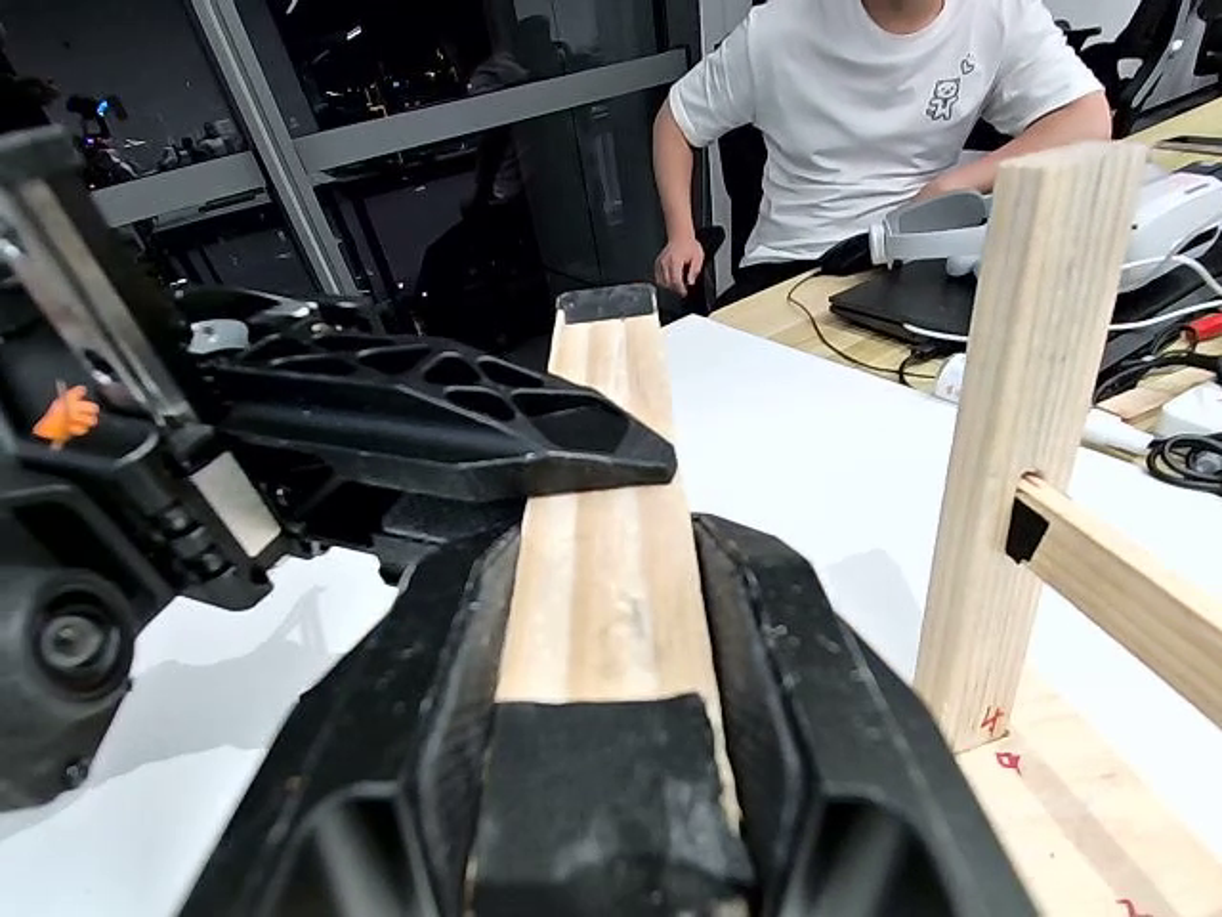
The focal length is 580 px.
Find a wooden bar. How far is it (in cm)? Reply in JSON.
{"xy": [1062, 201], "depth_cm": 15.8}
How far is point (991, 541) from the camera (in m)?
0.197
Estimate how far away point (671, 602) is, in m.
0.089
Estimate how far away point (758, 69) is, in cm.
103.6
